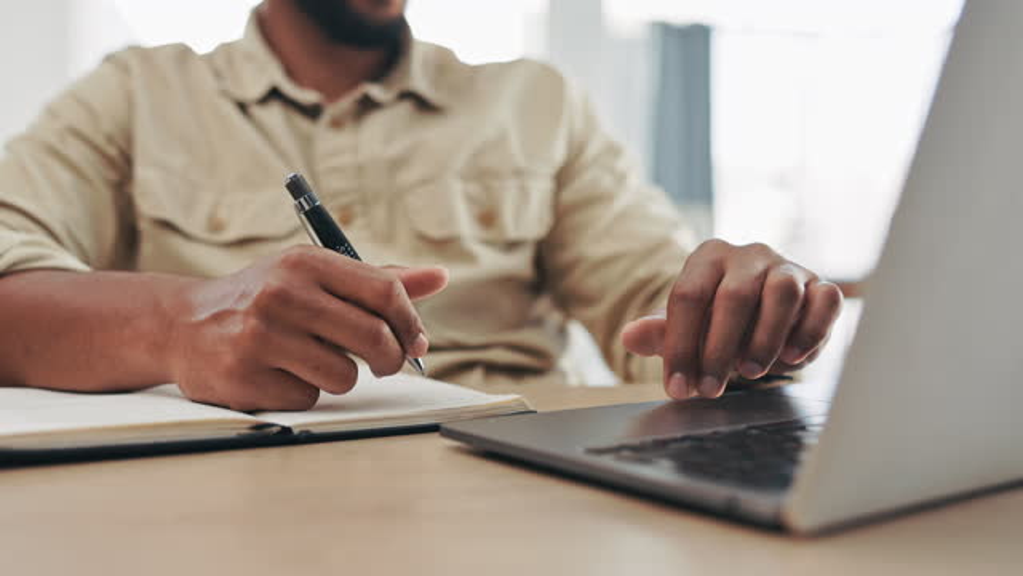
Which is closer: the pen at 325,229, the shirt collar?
pen
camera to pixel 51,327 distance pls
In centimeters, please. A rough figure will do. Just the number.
75
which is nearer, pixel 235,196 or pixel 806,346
pixel 806,346
